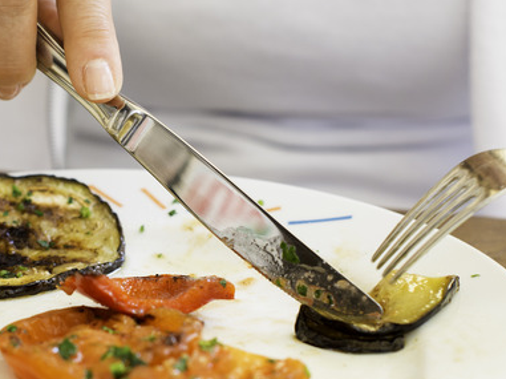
* **3D dist the fork at column 464, row 201 to the table knife at column 218, row 200:** 7.6 cm
